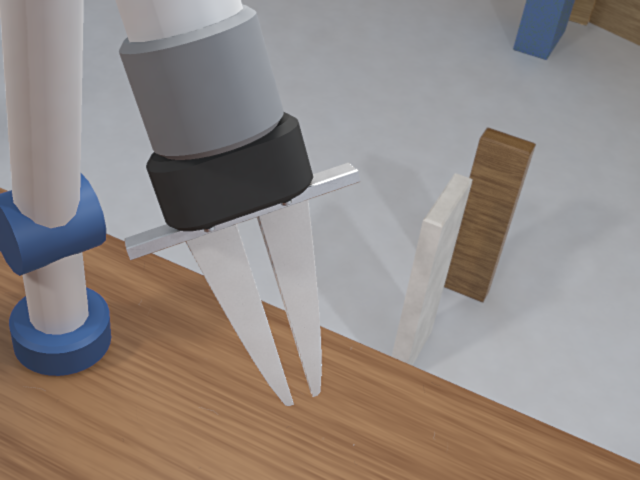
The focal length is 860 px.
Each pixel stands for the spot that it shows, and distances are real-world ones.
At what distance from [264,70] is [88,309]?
436 millimetres

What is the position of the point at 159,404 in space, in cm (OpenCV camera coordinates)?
(-13.0, 13.3, 69.6)

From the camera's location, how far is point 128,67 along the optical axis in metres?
0.33

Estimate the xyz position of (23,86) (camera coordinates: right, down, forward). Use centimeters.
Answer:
(-18.0, -9.3, 52.2)

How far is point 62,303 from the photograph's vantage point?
0.68 m

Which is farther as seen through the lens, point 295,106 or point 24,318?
point 295,106

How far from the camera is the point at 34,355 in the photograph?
0.69m

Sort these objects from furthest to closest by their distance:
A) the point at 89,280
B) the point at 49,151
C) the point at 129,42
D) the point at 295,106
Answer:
the point at 295,106 → the point at 89,280 → the point at 49,151 → the point at 129,42

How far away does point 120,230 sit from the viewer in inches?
80.40

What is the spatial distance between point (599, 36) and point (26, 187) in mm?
2884

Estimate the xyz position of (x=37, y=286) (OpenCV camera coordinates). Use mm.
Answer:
(-217, 36, 662)

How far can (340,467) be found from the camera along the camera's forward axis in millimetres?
668

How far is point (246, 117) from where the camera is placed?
333mm

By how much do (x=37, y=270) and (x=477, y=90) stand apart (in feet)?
7.37

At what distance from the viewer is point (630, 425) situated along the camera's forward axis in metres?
1.75

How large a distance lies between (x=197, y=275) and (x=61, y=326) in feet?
0.52

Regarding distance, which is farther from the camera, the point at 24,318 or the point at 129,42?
the point at 24,318

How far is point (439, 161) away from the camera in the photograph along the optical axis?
7.869 ft

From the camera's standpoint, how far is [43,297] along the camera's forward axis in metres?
0.67

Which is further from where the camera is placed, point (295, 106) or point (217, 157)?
point (295, 106)

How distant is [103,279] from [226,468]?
0.774 ft

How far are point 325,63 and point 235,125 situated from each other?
8.136 ft

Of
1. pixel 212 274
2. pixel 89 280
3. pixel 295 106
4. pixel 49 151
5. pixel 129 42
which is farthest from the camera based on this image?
pixel 295 106
